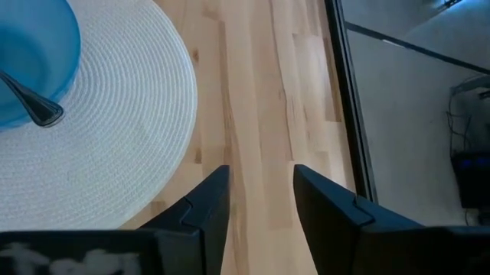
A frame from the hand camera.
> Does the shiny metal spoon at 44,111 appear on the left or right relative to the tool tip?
left
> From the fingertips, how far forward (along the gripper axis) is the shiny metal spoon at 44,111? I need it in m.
0.090
